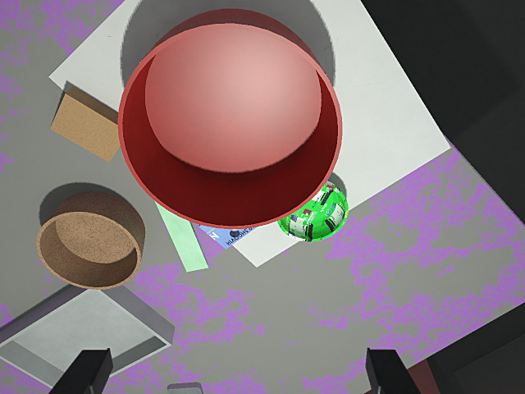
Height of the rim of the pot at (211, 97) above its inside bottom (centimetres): 9.4 centimetres
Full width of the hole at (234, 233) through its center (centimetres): 1.5 centimetres
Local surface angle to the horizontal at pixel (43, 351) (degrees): 0 degrees
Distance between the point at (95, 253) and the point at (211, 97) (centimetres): 30.3 centimetres
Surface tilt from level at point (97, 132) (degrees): 20 degrees
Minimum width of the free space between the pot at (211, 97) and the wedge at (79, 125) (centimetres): 1.5 centimetres
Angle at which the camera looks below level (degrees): 57 degrees
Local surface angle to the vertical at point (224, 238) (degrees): 90 degrees
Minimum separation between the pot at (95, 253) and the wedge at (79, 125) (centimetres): 4.9 centimetres
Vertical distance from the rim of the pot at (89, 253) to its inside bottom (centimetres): 4.7 centimetres
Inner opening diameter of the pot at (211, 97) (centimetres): 22.1 centimetres
